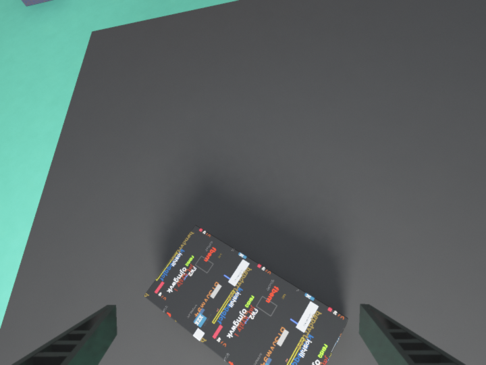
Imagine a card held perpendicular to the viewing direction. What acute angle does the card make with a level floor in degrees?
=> Roughly 32°
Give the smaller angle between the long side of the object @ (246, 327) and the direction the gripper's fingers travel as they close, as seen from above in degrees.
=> Roughly 35°
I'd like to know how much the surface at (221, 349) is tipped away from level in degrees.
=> Roughly 0°
